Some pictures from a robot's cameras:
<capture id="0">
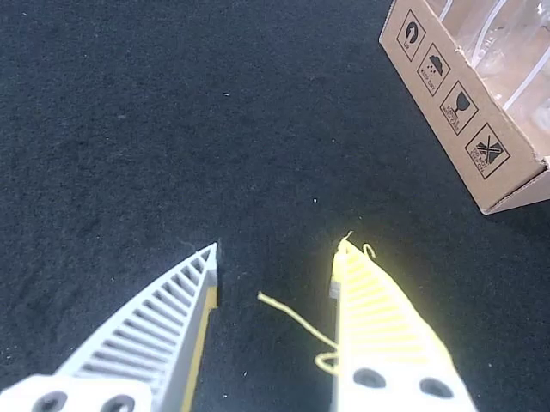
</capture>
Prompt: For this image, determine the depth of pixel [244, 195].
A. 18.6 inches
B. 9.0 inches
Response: B

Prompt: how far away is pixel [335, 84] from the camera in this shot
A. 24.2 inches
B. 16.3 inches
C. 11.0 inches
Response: C

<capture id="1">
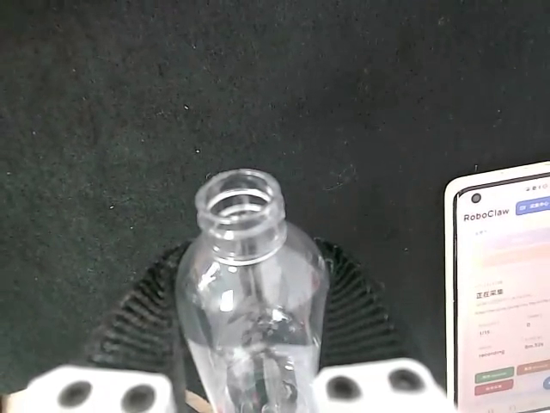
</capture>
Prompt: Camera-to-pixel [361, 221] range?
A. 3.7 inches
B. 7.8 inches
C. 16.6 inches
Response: B

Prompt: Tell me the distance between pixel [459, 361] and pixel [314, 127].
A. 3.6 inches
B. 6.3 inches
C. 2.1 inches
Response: B

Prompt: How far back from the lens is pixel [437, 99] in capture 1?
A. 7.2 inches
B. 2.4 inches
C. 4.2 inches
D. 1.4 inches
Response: A

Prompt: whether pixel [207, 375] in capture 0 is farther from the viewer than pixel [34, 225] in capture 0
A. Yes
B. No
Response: B

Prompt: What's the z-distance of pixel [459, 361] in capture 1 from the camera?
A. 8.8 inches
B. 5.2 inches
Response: A

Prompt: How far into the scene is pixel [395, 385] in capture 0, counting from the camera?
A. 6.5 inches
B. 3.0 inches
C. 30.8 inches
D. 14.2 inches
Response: B

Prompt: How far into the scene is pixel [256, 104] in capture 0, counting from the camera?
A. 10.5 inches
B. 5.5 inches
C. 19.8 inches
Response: A

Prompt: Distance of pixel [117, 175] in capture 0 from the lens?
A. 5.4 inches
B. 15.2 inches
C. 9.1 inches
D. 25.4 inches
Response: C

